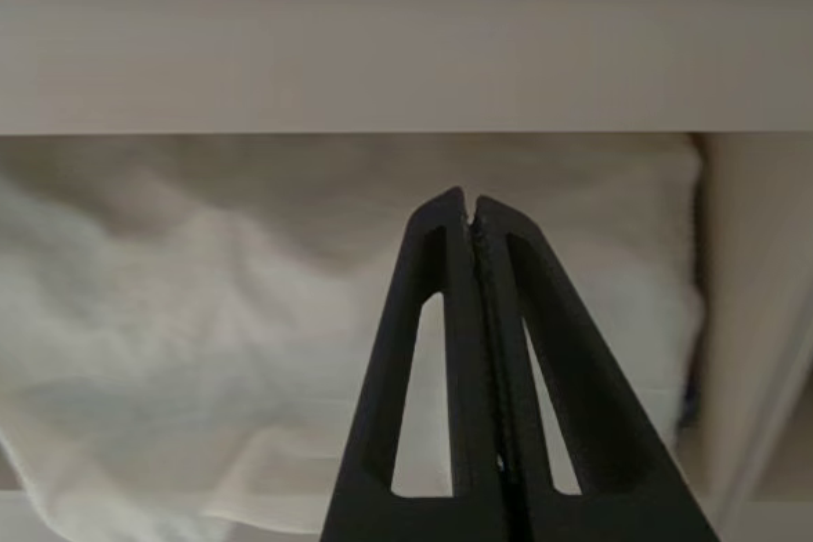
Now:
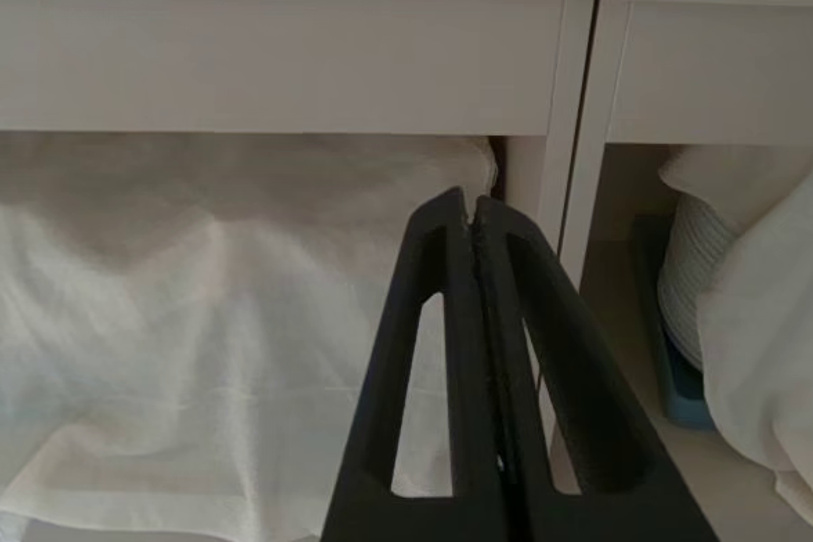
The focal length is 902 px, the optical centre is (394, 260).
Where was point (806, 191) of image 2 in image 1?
out of view
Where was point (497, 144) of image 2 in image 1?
[701, 142]
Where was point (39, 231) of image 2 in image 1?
[256, 235]
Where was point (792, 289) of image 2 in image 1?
out of view
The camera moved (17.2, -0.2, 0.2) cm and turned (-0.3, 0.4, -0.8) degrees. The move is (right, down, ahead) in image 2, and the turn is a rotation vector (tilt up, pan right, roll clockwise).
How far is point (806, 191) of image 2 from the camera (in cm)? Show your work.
Same point in image 1: out of view, so can't triangulate
Depth ≈ 65.2 cm
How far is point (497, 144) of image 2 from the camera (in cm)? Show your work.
Same point in image 1: (701, 142)
Lens distortion: small
Corrected for the turn = (701, 142) rotated by (0.3, -0.4, 0.8) degrees = (696, 142)
Parallax in x = 696 − 497 = 199 px
Pixels from centre = 696 − 394 = 302 px
Depth = (focal length × move right − pixels from centre × move ahead) ÷ parallax = (902 × 17.2 − 302 × 0.2) ÷ 199 = (15514.4 − 60.4) ÷ 199 = 15454 ÷ 199 = 77.7 cm
